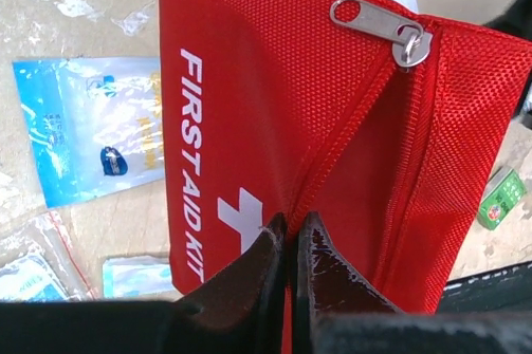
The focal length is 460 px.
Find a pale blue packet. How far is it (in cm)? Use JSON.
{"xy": [90, 97], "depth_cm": 29.0}
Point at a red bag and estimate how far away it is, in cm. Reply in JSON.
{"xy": [308, 129], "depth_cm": 12.1}
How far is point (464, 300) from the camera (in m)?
0.472
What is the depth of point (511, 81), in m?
0.111
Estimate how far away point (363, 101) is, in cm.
11.5
